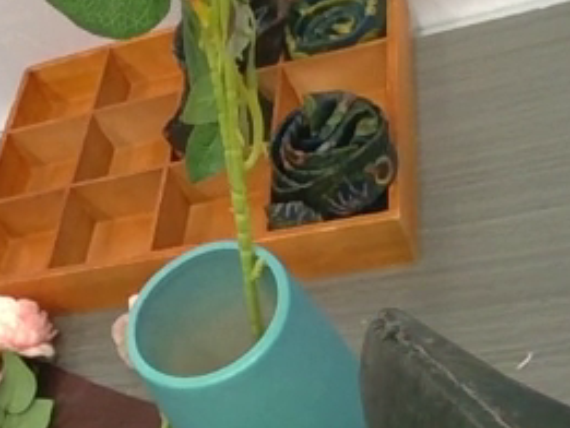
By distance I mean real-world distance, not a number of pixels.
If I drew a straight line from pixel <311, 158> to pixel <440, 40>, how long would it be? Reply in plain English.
Taking depth into account, pixel <311, 158> and pixel <440, 40> are 210 mm apart.
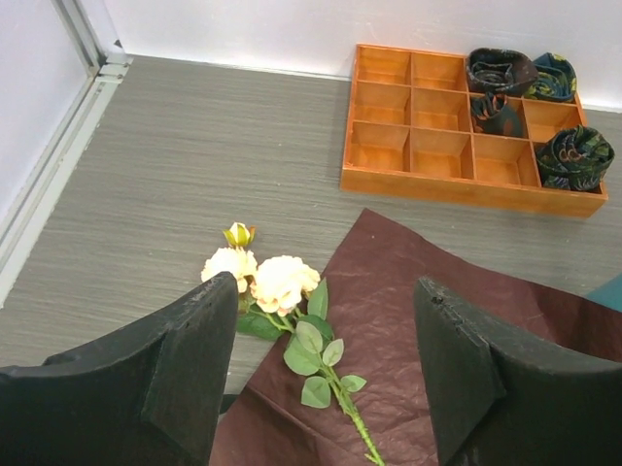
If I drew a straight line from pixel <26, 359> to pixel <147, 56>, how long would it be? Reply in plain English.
Taking depth into account, pixel <26, 359> and pixel <147, 56> are 505 mm apart.
